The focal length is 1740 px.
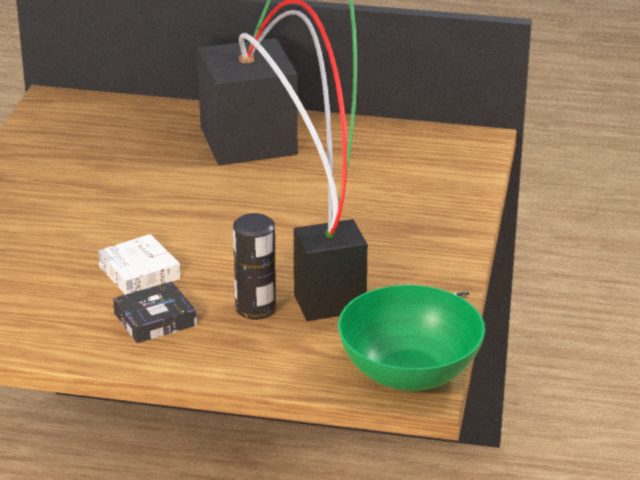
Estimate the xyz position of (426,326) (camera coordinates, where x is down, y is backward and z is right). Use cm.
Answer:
(10.9, -219.1, 13.4)

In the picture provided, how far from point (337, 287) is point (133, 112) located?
637 millimetres

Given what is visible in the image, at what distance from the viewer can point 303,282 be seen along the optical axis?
2.219 metres

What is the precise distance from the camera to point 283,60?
8.393ft

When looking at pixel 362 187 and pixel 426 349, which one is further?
pixel 362 187

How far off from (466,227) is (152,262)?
0.446 metres

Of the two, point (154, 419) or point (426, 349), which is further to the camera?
point (154, 419)

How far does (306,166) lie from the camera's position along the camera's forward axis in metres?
2.572

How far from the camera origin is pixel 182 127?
8.765ft

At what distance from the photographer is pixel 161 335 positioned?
2209 mm

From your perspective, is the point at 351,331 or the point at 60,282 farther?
the point at 60,282

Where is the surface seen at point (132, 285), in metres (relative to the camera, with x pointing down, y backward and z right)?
(0.060, -2.281, -0.245)

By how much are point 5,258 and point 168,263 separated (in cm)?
23.3

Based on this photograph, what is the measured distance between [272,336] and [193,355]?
106 millimetres

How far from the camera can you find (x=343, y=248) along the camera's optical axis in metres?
2.191

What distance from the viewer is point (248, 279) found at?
7.230 feet

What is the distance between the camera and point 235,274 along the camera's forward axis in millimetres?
2218
